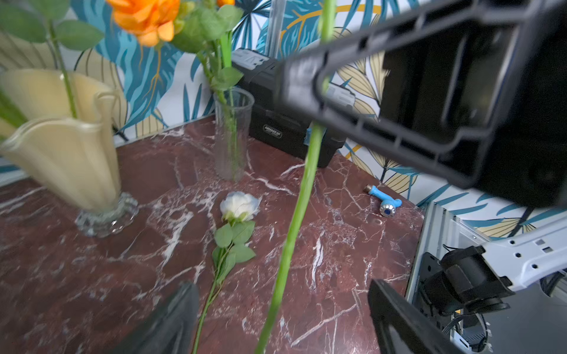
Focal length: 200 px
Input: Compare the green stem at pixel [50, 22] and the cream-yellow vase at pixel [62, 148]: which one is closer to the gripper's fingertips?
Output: The cream-yellow vase.
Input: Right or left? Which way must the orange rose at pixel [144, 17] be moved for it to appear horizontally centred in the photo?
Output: Right.
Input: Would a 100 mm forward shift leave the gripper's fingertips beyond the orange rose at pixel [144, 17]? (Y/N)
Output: N.
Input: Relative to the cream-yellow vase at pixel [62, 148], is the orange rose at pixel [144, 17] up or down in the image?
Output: Up.
